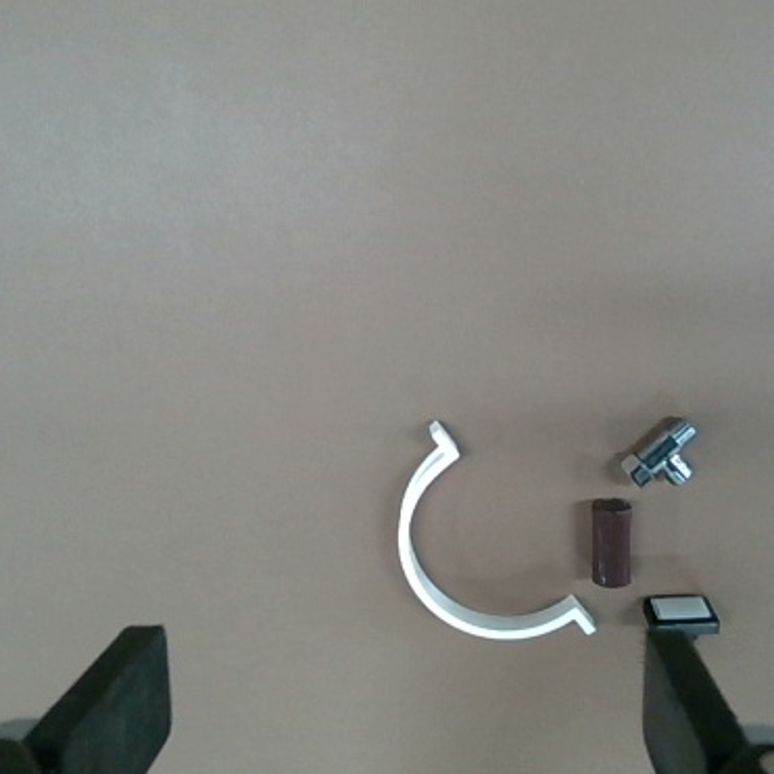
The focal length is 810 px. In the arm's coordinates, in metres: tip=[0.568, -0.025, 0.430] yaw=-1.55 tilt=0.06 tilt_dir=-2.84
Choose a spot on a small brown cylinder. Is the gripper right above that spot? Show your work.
Small brown cylinder: at (610, 516)
Spot straight below the gripper: (433, 369)
Offset right in the picture ≈ 0.126 m
Offset up in the picture ≈ -0.108 m
Picture right, in the arm's axes = (cos(yaw), sin(yaw)) = (cos(-1.55), sin(-1.55)) = (0.021, -1.000)
Picture up, in the arm's axes = (-sin(yaw), cos(yaw)) = (1.000, 0.021)
Move = offset right × picture right + offset up × picture up = 0.126 × (0.021, -1.000) + (-0.108) × (1.000, 0.021) = (-0.105, -0.128) m
New position = tip + move = (0.568, -0.025) + (-0.105, -0.128) = (0.463, -0.153) m
Length of the move = √((-0.105)² + (-0.128)²) = 0.166 m
Lined up (within 0.02 m)? 0.166 ≥ 0.02, so no
